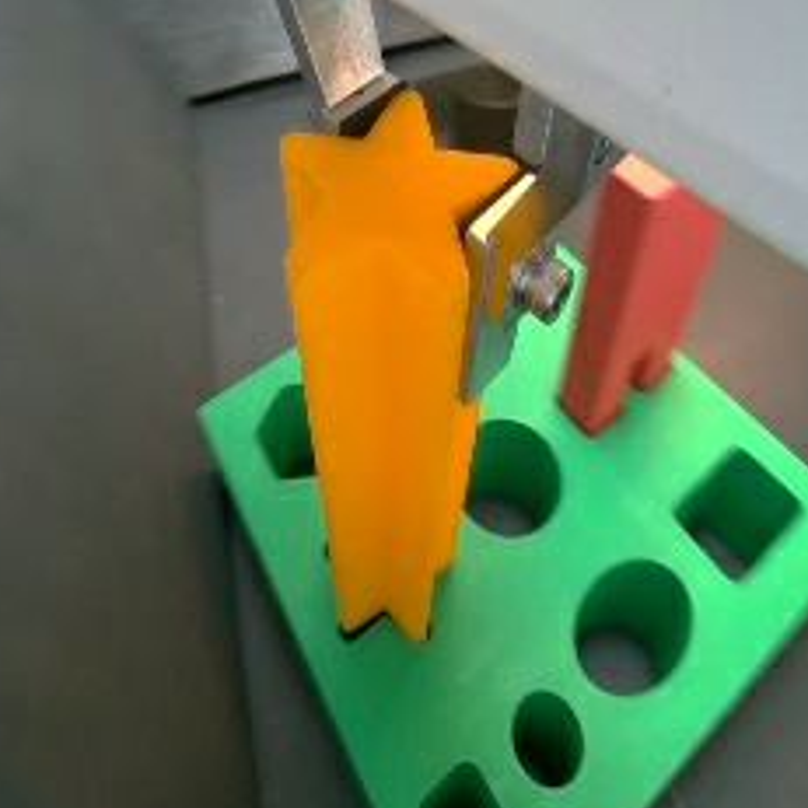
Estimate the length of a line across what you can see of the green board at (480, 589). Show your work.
Physical span ~ 23.6 cm
Edges: (311, 667), (785, 450)
Span in pixels = sqrt((785 - 311)**2 + (667 - 450)**2) = 521 px
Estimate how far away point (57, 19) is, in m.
0.441
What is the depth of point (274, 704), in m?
0.266
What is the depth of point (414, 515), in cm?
17.2
